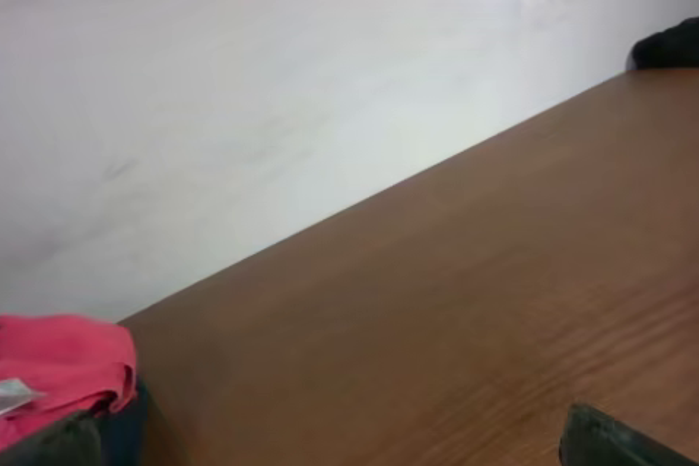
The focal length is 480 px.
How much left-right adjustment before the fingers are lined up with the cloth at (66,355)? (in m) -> 0.197 left
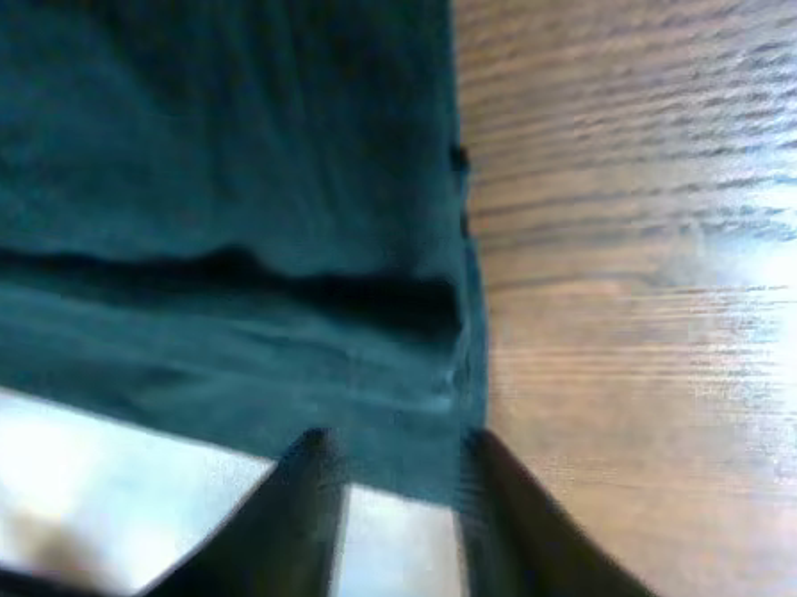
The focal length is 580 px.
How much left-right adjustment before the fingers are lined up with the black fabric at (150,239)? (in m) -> 0.060 left
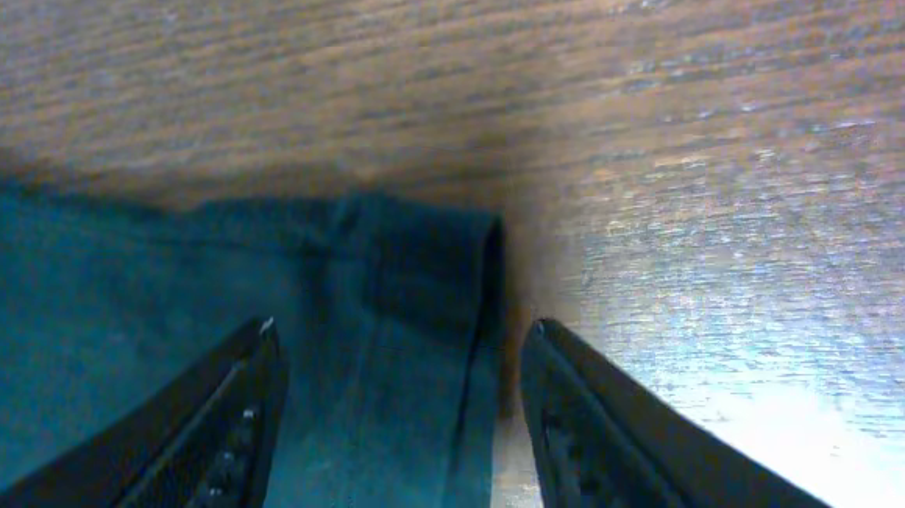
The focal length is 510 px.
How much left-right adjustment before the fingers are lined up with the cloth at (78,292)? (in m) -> 0.078 left
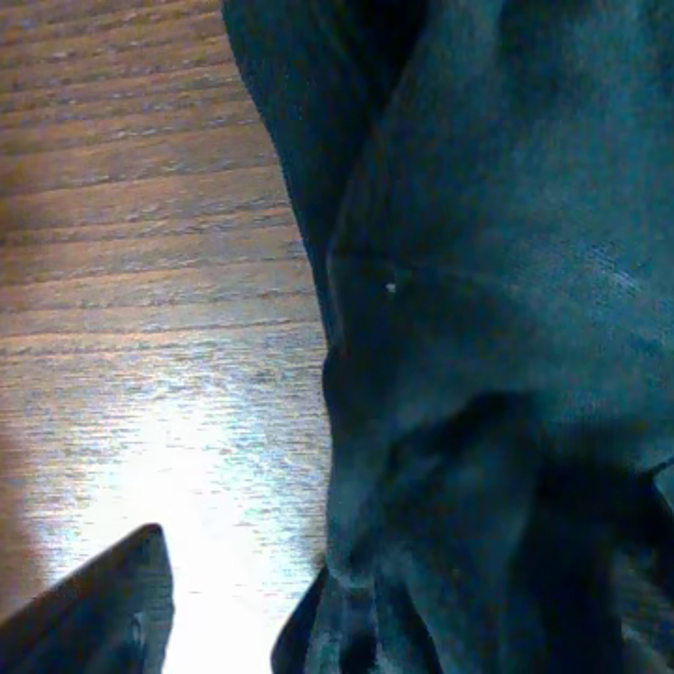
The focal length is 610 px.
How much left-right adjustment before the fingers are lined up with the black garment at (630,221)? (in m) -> 0.039 right
